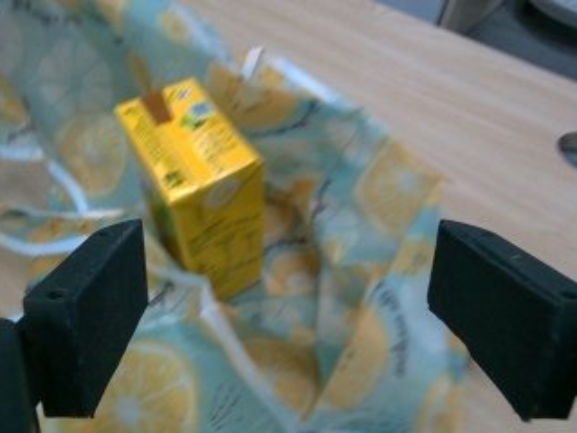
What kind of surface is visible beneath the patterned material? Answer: It is a light wood-look tabletop.
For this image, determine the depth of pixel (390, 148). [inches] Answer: The depth is 7.8 in.
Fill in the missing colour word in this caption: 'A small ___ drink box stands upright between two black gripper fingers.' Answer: Yellow
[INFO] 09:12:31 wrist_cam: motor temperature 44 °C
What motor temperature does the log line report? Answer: The log line reports a motor temperature of 44 °C.
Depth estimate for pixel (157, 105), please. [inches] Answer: That's 6.6 in.
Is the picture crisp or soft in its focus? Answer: The picture is soft and slightly blurry, so the small printed text is hard to read.
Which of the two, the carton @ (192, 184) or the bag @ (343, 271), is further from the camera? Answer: I'd go with the bag.
